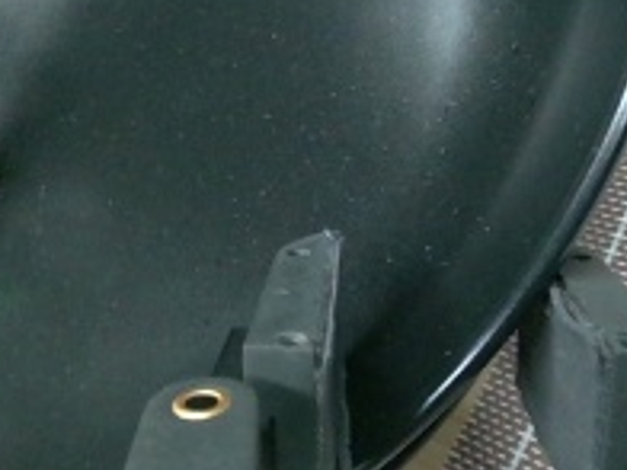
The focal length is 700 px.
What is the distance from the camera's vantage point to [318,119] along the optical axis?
0.472 ft

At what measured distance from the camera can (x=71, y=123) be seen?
0.20 meters

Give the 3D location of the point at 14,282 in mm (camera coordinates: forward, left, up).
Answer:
(183, 75, -12)

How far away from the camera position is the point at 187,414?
0.07 m

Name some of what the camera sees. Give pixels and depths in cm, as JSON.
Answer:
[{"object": "top plate", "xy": [257, 68], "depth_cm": 16.6}]

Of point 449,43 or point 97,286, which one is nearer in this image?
point 449,43

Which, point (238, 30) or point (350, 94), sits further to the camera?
point (238, 30)

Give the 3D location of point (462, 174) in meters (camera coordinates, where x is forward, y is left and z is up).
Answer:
(0.103, -0.022, 0.009)

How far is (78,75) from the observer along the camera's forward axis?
0.20 m

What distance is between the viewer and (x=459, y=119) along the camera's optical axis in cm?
10.8

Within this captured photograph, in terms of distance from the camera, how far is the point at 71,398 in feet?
0.50

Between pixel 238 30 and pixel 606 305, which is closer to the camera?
pixel 606 305

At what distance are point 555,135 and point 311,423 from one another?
0.05m

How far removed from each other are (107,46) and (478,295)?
0.495 feet

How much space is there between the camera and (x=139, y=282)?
0.16 metres

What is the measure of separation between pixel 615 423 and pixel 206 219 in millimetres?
107

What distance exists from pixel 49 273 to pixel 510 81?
12.8cm

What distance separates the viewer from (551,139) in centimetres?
8.7
